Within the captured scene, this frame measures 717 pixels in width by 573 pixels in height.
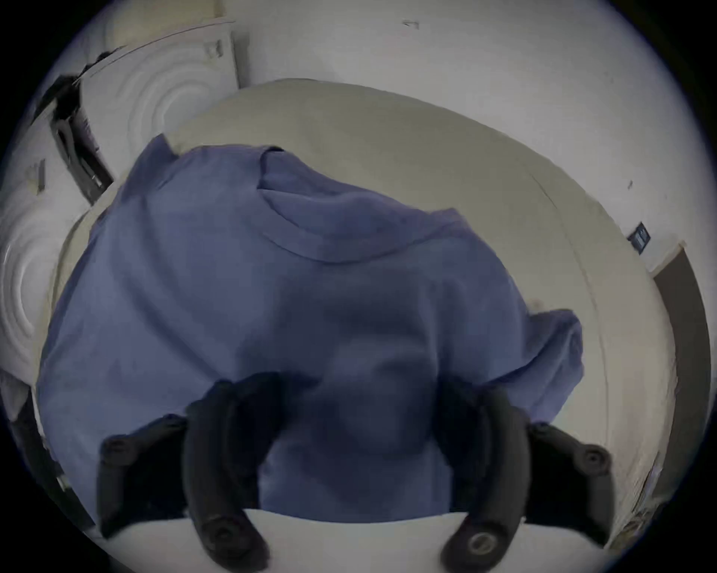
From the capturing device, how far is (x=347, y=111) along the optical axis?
288 millimetres

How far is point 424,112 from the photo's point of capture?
0.36 metres

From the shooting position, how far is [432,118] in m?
0.34

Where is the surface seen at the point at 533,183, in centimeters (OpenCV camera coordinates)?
(31.3, -18.8, 26.5)

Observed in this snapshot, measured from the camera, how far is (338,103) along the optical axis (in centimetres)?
30.8

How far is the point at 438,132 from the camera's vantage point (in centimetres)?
29.7

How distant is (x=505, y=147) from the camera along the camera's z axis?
343 millimetres

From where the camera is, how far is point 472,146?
0.967 feet

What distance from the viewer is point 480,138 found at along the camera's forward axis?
33.5 centimetres

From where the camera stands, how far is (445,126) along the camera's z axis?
1.070 feet

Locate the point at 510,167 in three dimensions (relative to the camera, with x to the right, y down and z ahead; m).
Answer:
(0.277, -0.220, 0.280)
